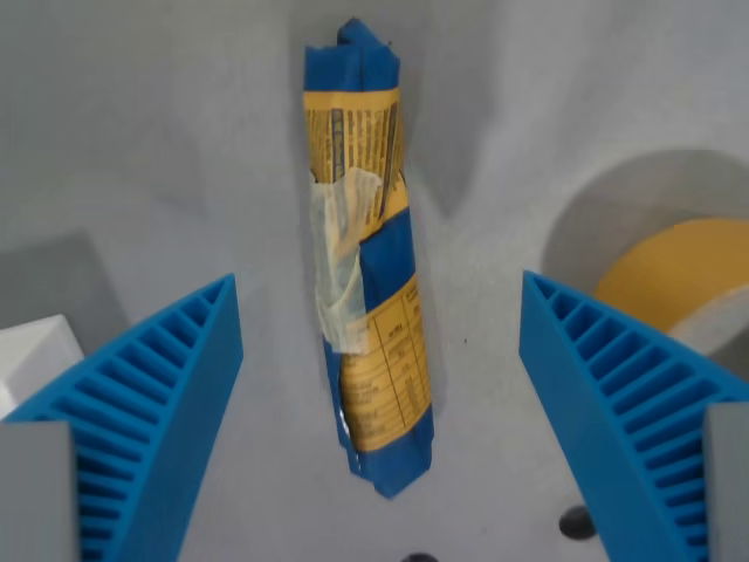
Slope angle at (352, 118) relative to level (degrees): 4 degrees
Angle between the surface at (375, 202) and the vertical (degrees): 36 degrees
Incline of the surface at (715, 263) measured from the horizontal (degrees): 90 degrees
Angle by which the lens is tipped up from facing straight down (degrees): 22 degrees
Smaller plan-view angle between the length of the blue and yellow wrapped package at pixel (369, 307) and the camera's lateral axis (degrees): 83 degrees
